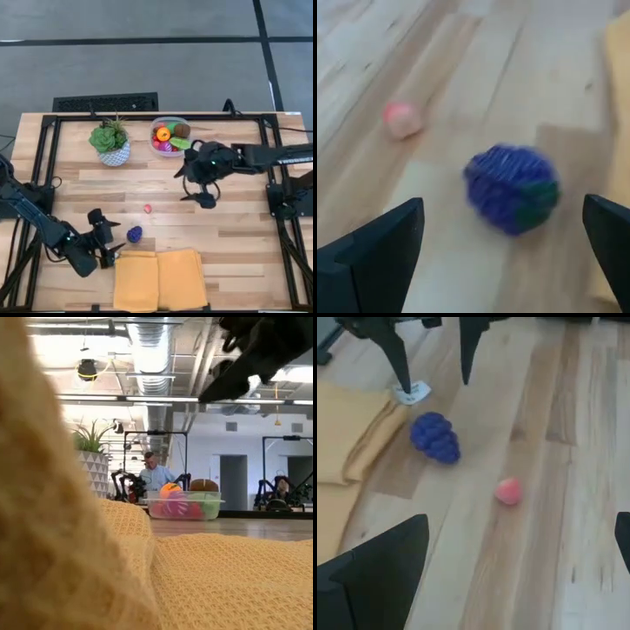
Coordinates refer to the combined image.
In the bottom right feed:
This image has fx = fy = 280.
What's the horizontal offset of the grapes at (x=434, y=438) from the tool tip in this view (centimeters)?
left 7.8 cm

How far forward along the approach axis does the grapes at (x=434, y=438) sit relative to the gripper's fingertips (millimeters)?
roughly 206 mm

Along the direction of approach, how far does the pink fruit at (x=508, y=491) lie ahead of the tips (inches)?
roughly 6.7 in

